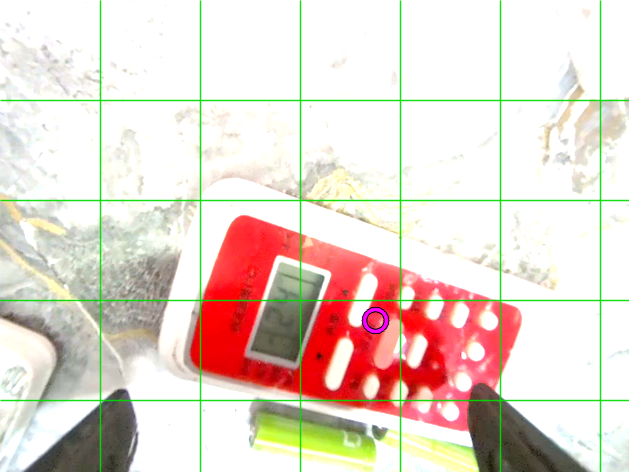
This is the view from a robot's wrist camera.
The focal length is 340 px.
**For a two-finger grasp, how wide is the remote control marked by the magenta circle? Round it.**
0.05 meters

